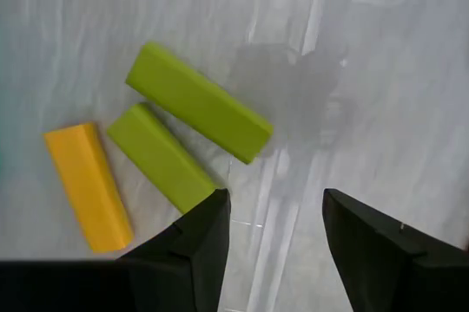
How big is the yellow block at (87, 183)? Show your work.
True span ≈ 7.9 cm
Endpoints: (68, 127), (112, 251)
Apparent span = √((112 - 68)² + (251 - 127)²) = 132 px
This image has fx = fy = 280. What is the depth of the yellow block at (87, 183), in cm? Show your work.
Depth = focal length × true span / apparent span = 280 × 7.9 / 132 = 16.8 cm
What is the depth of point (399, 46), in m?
0.152
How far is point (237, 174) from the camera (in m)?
0.174
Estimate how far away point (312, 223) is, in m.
0.182
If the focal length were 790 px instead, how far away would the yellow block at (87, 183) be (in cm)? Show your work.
Depth = focal length × true span / apparent span = 790 × 7.9 / 132 = 47.3 cm
